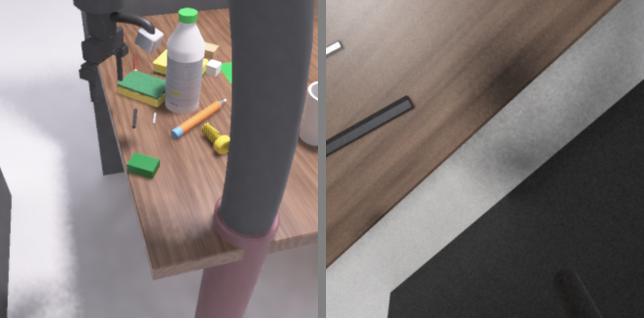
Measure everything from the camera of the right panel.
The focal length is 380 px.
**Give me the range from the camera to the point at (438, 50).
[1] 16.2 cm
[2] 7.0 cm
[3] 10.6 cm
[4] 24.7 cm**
1

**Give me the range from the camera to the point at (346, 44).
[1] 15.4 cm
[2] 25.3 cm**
1

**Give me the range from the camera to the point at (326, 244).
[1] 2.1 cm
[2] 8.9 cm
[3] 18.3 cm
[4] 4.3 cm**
3

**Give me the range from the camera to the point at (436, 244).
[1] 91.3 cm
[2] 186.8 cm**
1

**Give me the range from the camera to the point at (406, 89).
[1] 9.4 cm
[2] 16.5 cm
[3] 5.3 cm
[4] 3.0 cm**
2

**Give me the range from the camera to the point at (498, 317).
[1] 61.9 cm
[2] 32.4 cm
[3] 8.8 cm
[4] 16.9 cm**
1

